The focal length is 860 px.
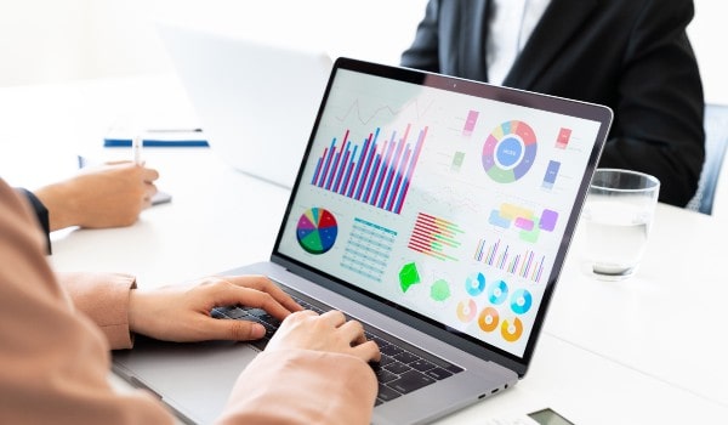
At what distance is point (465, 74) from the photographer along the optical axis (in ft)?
6.80

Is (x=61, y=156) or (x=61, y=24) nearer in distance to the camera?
(x=61, y=156)

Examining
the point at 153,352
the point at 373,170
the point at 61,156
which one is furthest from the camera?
the point at 61,156

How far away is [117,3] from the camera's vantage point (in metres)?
3.92

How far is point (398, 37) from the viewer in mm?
3330

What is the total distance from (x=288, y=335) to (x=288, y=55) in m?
0.65

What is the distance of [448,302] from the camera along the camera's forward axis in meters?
0.98

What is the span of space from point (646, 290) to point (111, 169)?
33.8 inches

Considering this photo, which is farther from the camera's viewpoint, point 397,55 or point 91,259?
point 397,55

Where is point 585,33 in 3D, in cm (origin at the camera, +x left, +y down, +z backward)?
(-48, -39, -189)

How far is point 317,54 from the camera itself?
52.7 inches

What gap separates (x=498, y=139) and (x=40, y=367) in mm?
638

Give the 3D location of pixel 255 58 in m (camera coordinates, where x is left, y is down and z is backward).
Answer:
(0.18, -0.26, -1.44)

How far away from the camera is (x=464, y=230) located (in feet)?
3.26

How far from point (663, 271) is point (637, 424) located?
45 centimetres

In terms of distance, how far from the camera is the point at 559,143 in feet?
3.08

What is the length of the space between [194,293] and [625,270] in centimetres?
61

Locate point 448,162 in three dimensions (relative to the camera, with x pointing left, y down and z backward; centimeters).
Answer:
(-10, -6, -103)

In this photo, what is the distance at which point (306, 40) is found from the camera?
3.52m

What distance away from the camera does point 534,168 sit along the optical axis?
0.95 meters

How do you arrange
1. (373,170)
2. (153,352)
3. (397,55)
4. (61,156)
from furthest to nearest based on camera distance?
(397,55) → (61,156) → (373,170) → (153,352)

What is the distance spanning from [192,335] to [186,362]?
0.03m

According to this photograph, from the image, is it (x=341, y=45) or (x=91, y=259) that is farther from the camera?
(x=341, y=45)
